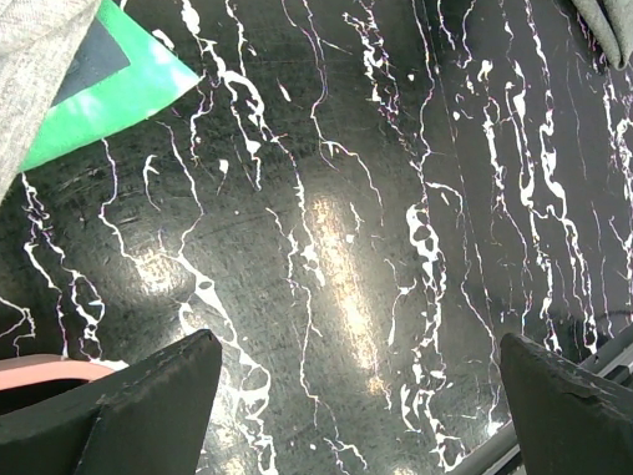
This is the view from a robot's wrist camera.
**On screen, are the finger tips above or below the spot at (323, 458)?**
Above

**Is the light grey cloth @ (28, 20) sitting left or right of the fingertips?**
Left

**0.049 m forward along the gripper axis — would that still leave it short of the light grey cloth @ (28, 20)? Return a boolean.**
True

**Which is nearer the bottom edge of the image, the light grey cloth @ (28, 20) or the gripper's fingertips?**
The gripper's fingertips

